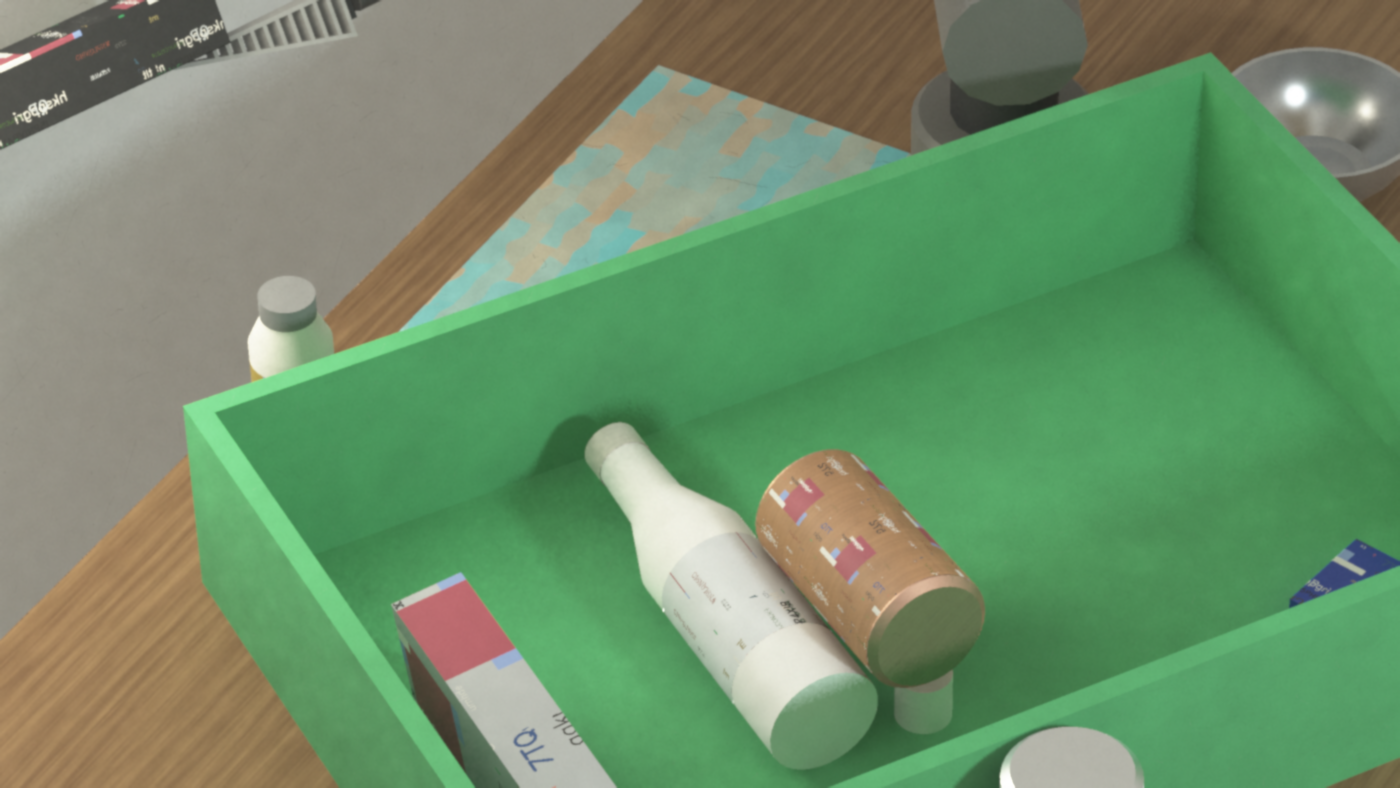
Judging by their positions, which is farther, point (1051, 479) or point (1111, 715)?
point (1051, 479)

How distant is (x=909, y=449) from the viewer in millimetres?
2801

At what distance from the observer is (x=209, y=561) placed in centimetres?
271.1

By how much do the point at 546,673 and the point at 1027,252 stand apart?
15.12 inches

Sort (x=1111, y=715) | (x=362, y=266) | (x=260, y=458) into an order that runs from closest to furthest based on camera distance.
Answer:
(x=1111, y=715)
(x=260, y=458)
(x=362, y=266)

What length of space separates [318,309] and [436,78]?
16.7 centimetres

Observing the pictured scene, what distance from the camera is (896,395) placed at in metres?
2.834

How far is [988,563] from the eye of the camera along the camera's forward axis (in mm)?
2734

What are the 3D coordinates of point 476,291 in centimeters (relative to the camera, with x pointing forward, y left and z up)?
(290.7, 12.2, 5.6)

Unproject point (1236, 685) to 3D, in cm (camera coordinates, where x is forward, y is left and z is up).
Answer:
(253.0, -25.5, -13.8)

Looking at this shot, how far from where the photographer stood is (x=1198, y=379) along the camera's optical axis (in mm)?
2839

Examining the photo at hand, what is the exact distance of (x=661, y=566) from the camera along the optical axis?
267.0 centimetres

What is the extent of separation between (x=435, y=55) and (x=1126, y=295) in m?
0.639

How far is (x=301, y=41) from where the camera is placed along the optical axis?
9.611ft

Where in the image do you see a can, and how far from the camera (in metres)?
[870,568], 2.585 metres

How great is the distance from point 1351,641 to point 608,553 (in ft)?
1.340

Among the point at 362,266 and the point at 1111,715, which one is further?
the point at 362,266

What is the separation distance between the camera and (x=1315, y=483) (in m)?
2.776
